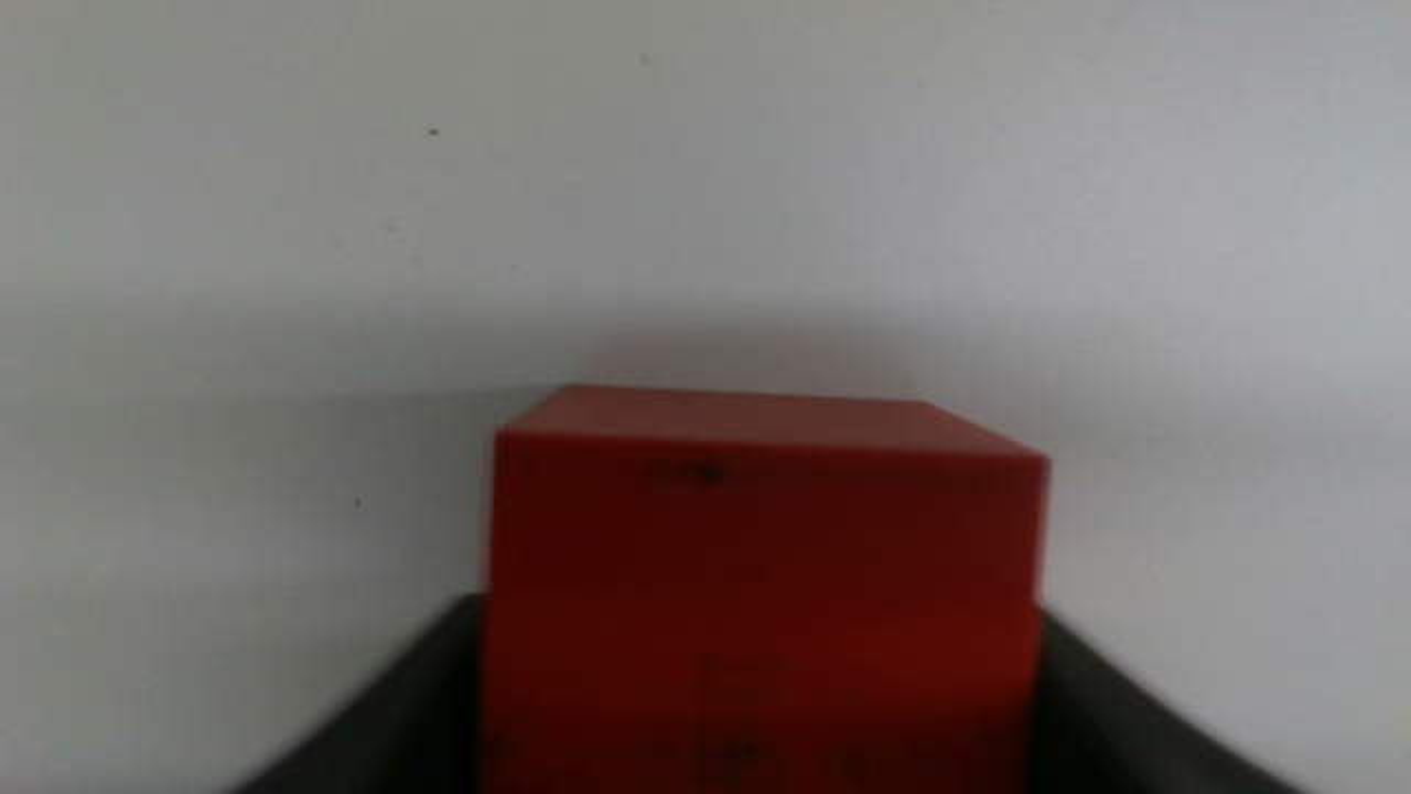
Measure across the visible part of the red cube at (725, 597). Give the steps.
Actual span ≈ 5.3 cm
Edge pixels: (490, 588), (1036, 611)
Apparent span = √((1036 − 490)² + (611 − 588)²) = 546 px
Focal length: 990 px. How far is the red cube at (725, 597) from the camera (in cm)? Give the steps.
Depth = focal length × actual span ÷ apparent span = 990 × 5.3 ÷ 546 = 9.6 cm
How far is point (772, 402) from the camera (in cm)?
13.2
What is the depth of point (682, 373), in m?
0.140
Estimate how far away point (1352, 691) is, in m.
0.147
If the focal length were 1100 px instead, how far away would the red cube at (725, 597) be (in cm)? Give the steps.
Depth = focal length × actual span ÷ apparent span = 1100 × 5.3 ÷ 546 = 10.7 cm
